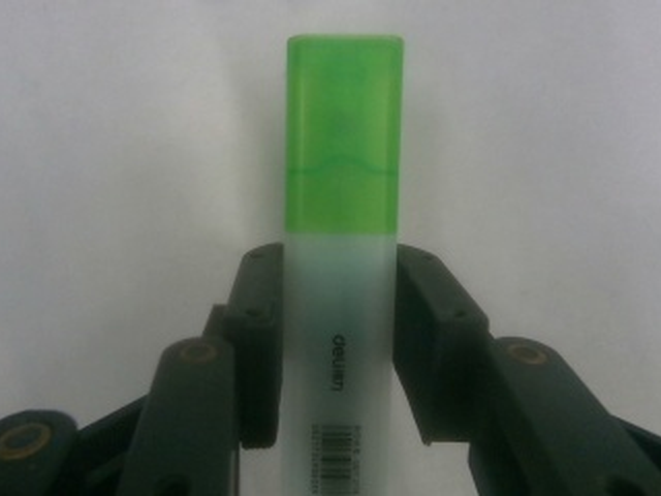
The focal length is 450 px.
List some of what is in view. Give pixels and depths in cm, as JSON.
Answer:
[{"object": "green-capped highlighter", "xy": [341, 187], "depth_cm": 7.7}]

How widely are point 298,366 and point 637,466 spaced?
0.049m

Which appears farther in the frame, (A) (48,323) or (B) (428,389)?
(A) (48,323)

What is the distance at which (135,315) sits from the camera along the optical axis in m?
0.121

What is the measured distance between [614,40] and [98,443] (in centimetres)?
16.3

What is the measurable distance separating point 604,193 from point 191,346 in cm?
12.7

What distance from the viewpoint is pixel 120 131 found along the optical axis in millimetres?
119

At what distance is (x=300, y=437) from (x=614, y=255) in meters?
0.110

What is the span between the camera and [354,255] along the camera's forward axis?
0.078m

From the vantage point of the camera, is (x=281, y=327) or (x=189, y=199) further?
(x=189, y=199)

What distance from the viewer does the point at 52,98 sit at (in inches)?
4.58

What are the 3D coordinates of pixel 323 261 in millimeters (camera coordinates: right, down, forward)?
(-1, 2, 78)

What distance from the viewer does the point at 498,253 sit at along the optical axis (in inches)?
5.26

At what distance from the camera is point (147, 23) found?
0.119 meters

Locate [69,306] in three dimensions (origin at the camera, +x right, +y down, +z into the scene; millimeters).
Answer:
(-72, 16, 118)

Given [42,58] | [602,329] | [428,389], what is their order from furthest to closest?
[602,329] → [42,58] → [428,389]

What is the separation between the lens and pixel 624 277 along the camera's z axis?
5.46 inches

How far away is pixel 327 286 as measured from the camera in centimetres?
7.8
